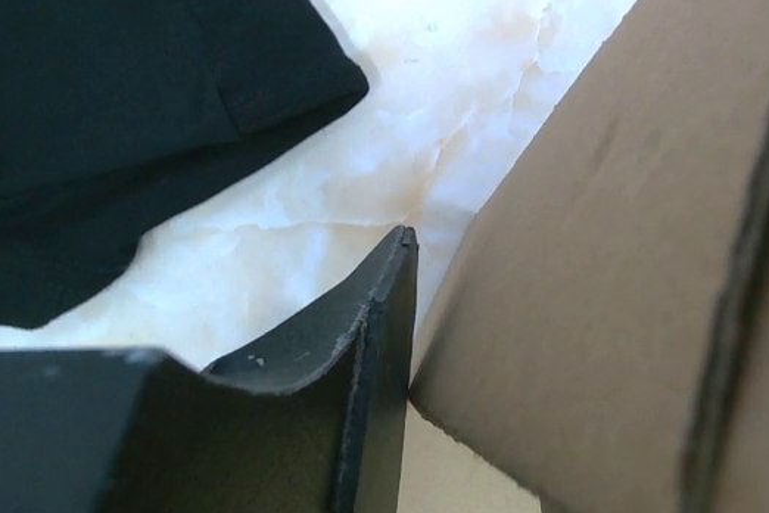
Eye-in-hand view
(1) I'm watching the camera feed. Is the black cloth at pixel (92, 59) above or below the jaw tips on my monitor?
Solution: above
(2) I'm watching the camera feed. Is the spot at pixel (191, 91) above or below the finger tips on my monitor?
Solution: above
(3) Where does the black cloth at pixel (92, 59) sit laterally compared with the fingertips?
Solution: 11.9 centimetres left
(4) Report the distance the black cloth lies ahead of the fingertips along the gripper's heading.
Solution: 7.1 centimetres
